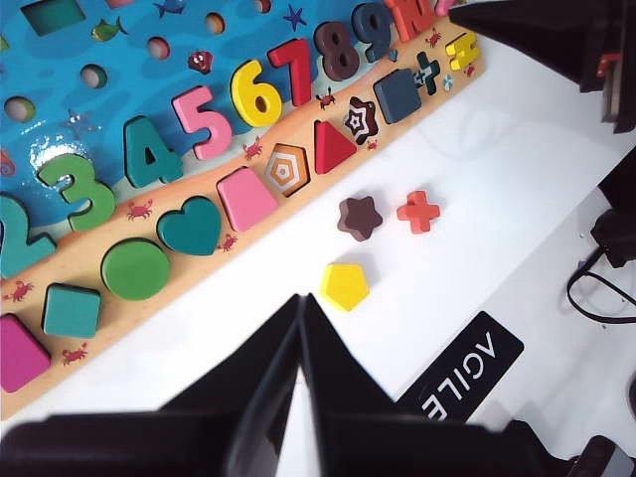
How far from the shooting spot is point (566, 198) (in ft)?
1.506

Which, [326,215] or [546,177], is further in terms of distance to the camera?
[546,177]

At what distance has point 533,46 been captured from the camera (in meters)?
0.247

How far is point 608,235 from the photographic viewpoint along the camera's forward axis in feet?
1.704

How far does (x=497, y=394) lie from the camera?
1.420 ft

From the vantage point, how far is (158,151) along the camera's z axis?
0.828ft

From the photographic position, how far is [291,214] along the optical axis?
31.6 cm

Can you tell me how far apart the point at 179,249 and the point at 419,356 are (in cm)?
20.3

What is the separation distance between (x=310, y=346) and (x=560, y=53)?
0.231m

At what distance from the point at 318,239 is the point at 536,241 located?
0.754ft

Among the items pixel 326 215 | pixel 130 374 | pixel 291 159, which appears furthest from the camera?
pixel 326 215

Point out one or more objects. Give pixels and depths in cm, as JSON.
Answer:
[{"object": "cube", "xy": [402, 96], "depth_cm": 35.4}]

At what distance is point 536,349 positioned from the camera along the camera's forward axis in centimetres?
46.6

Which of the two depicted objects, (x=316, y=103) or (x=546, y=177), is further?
(x=546, y=177)

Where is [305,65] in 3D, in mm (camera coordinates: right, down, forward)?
(-13, -117, 301)

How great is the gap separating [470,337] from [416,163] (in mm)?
176

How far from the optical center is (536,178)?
1.447 feet

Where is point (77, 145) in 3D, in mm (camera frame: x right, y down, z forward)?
(-129, -50, 235)
